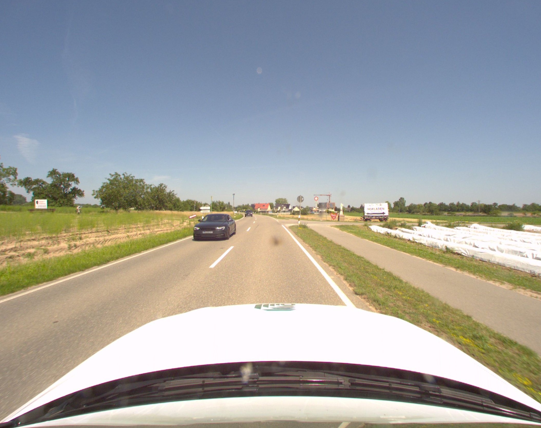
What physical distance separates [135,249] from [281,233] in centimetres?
875

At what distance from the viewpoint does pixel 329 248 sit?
1024 centimetres

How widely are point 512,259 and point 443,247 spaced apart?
10.8 ft

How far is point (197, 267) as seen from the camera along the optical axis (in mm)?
6764

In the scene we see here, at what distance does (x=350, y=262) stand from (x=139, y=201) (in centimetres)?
5270

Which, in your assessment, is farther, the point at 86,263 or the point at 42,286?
the point at 86,263

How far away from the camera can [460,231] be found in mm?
20988

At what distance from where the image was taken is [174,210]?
6374 centimetres

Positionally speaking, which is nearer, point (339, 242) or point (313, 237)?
point (339, 242)

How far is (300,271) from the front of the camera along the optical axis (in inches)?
244

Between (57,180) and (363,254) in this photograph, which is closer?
(363,254)

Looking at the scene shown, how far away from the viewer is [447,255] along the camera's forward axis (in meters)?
11.3

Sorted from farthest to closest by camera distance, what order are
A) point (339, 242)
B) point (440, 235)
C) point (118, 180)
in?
point (118, 180)
point (440, 235)
point (339, 242)

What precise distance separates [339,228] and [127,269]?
1982 cm

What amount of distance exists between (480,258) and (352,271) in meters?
8.60

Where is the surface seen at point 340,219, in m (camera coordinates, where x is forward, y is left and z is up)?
(39.38, -11.01, -0.78)

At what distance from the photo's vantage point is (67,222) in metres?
16.1

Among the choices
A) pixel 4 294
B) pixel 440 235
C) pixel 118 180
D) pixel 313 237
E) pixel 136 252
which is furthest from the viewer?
pixel 118 180

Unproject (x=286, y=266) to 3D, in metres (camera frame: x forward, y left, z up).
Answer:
(6.82, -0.45, -1.38)

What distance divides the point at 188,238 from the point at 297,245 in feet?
21.4

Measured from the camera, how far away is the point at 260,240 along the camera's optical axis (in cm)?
1277

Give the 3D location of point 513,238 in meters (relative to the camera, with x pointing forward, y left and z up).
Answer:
(16.08, -15.66, -1.58)

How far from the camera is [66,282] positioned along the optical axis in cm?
561
